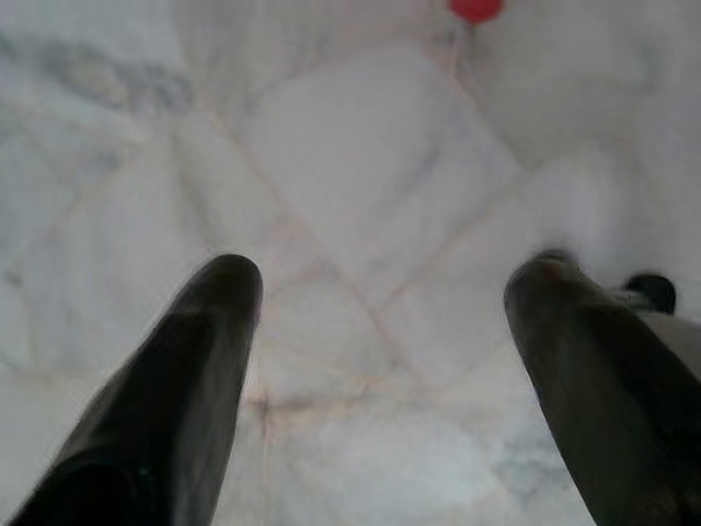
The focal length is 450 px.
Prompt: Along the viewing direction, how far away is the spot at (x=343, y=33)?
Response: 622mm

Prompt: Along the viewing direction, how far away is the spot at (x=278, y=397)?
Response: 683mm

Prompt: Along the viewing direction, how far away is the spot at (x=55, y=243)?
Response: 762mm

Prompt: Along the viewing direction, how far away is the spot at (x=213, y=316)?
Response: 73mm

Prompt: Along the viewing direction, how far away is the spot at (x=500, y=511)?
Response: 649mm

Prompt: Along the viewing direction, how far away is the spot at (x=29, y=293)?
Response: 788mm

